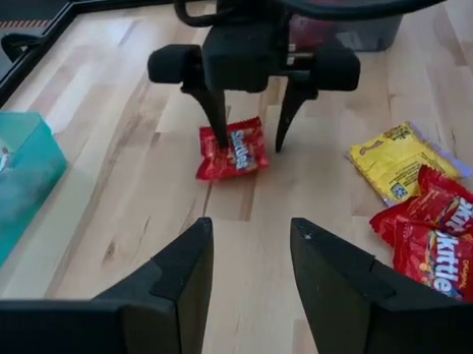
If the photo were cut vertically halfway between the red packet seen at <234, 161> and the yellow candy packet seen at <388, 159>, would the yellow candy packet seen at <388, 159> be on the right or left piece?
Right.
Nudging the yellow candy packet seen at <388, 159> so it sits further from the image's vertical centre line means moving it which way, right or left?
Right.
